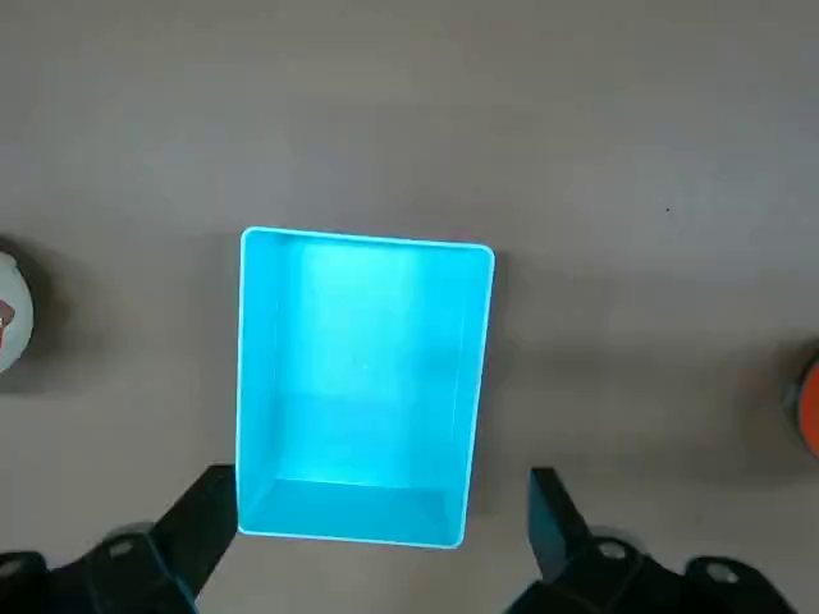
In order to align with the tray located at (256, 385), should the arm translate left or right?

Easy: left.

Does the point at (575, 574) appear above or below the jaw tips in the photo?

In the photo, the point at (575, 574) is below the jaw tips.

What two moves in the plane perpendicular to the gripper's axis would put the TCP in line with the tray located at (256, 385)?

Shift 166mm left and 75mm down.

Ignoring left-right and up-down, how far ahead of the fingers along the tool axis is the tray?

Looks like 372mm.

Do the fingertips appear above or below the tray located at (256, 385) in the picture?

In the picture, the fingertips are below the tray located at (256, 385).

